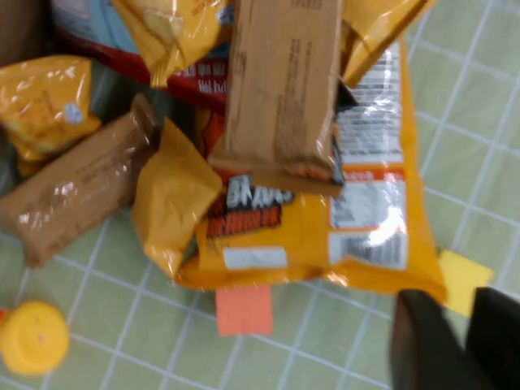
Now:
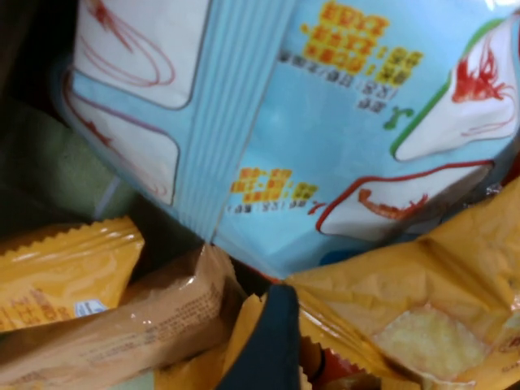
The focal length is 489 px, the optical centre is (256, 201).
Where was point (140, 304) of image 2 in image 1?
[102, 131]
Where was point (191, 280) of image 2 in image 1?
[128, 116]
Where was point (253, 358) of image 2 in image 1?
on the gripper
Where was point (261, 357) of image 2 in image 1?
on the gripper
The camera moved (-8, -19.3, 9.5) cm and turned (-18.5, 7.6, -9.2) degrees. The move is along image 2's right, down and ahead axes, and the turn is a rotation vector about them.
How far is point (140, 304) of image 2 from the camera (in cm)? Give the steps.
Match in image 1: (102, 131)
Lens distortion: small
Without the rotation = (102, 131) rotated by (18.5, -7.6, 9.2) degrees = (33, -89)
Disparity in y = -89 - 304 = -393 px
Pixels from centre = -89 - 201 = -290 px
Depth = (focal length · move down - pixels from centre · move ahead) / disparity = (489 · (-19.3) - (-290) · 9.5) / (-393) = (-9437.7 - (-2755)) / (-393) = -6682.7 / (-393) = 17.0 cm
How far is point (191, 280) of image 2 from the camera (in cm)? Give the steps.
Match in image 1: (128, 116)
Lens distortion: small
Without the rotation = (128, 116) rotated by (18.5, -7.6, 9.2) degrees = (66, -102)
Disparity in y = -102 - 280 = -382 px
Pixels from centre = -102 - 201 = -303 px
Depth = (focal length · move down - pixels from centre · move ahead) / disparity = (489 · (-19.3) - (-303) · 9.5) / (-382) = (-9437.7 - (-2878.5)) / (-382) = -6559.2 / (-382) = 17.2 cm
